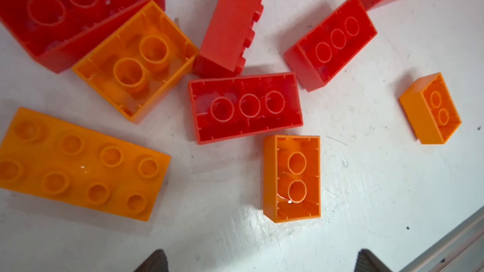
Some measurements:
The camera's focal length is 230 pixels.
Suppose someone mistakenly exchanged the positions of the upturned brick at pixel column 292, row 178 and the studs-up brick at pixel column 76, row 164. Would the upturned brick at pixel column 292, row 178 end up on the left or right of the studs-up brick at pixel column 76, row 164 from this camera's view?
=> Left
If you push the studs-up brick at pixel column 76, row 164 sideways from its left side, as seen from the camera, does it move toward the gripper or away from the gripper?
=> Toward the gripper
